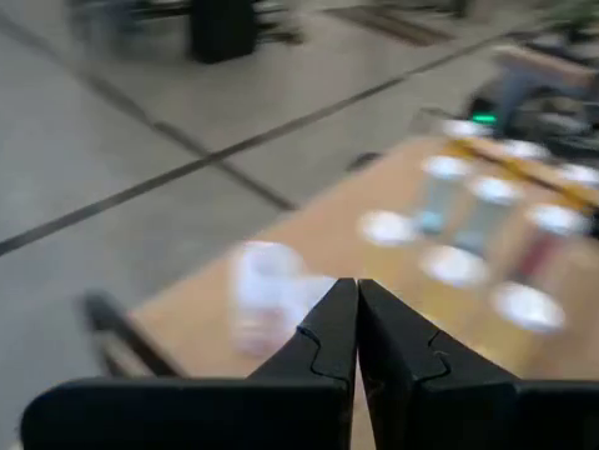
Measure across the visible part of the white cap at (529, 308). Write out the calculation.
True size: about 2.1 cm
Edge pixels: (521, 327), (538, 291)
Apparent size = sqrt((538 - 521)^2 + (327 - 291)^2) = 40 px
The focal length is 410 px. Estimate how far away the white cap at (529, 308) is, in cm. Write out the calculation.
Depth = focal length * true size / apparent size = 410 * 2.1 / 40 = 21.5 cm
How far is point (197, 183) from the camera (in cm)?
198.0
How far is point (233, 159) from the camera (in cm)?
217.7
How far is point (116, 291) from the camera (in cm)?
144.0
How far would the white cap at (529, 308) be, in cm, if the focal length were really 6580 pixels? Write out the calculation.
Depth = focal length * true size / apparent size = 6580 * 2.1 / 40 = 345.4 cm
